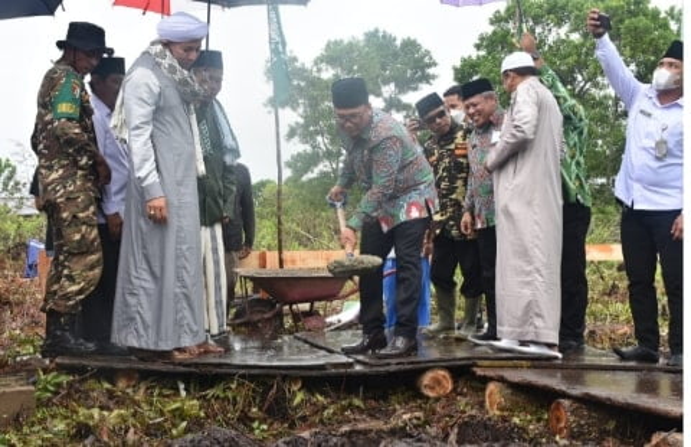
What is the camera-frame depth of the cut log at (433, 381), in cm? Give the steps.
Edge pixels: (417, 383), (453, 383)
Actual size parallel to the image plane ≈ 20.5 cm
Apparent size = 453 - 417 = 36 px
Focal length ≈ 890 px
Depth = focal length · actual size / apparent size = 890 · 20.5 / 36 = 506.8 cm
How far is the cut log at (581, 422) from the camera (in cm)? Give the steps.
Edge pixels: (548, 418), (614, 422)
Actual size parallel to the image plane ≈ 30.5 cm
Apparent size = √((614 - 548)² + (422 - 418)²) = 66 px
Depth = focal length · actual size / apparent size = 890 · 30.5 / 66 = 411.3 cm
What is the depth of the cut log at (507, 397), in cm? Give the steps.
Edge pixels: (484, 403), (537, 404)
Actual size parallel to the image plane ≈ 27.5 cm
Apparent size = √((537 - 484)² + (404 - 403)²) = 53 px
Depth = focal length · actual size / apparent size = 890 · 27.5 / 53 = 461.8 cm
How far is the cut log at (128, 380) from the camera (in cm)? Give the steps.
Edge pixels: (114, 379), (138, 379)
Actual size parallel to the image plane ≈ 13.5 cm
Apparent size = 138 - 114 = 24 px
Depth = focal length · actual size / apparent size = 890 · 13.5 / 24 = 500.6 cm
